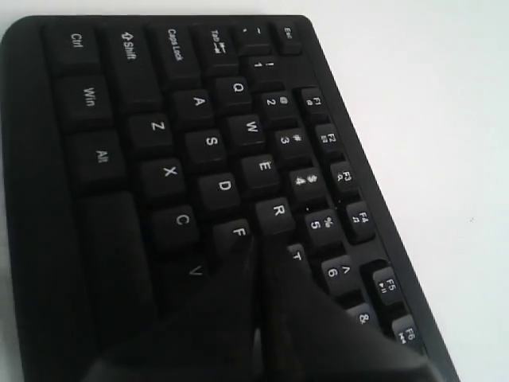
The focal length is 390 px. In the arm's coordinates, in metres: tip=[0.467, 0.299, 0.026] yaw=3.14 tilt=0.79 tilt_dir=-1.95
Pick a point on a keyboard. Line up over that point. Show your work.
Keyboard: at (165, 138)
Going straight down, the gripper lands at: (238, 289)
Offset right in the picture ≈ -0.030 m
Offset up in the picture ≈ 0.054 m
Picture right, in the arm's axes = (cos(yaw), sin(yaw)) = (cos(3.14), sin(3.14)) = (-1.000, 0.002)
Picture up, in the arm's axes = (-sin(yaw), cos(yaw)) = (-0.002, -1.000)
Move = offset right × picture right + offset up × picture up = -0.030 × (-1.000, 0.002) + 0.054 × (-0.002, -1.000) = (0.030, -0.054) m
Goal = tip + move = (0.467, 0.299) + (0.030, -0.054) = (0.497, 0.245) m
Distance to move = √(0.030² + (-0.054)²) = 0.062 m
Lined up already (within 0.02 m)? 0.062 ≥ 0.02, so no
